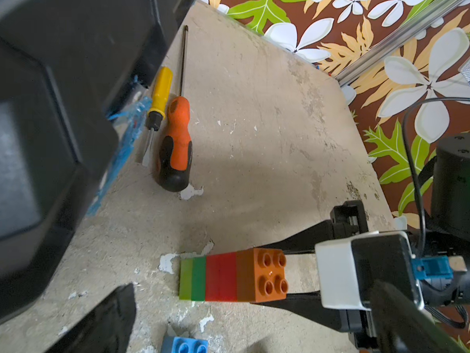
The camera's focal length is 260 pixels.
Right now, the short column is 12.6 cm from the gripper tips.
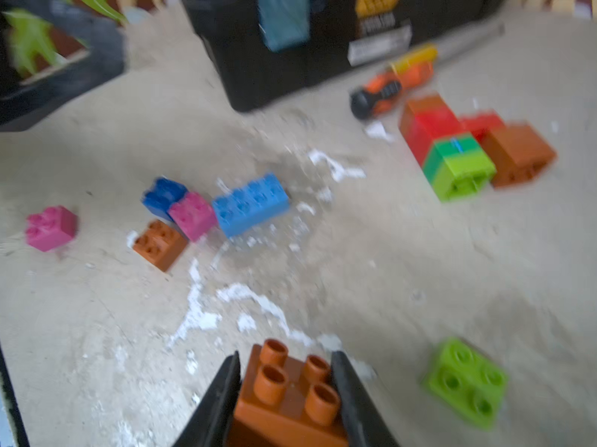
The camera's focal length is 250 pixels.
Right now, the pink brick near 191,214 is 16.9 cm from the gripper tips.
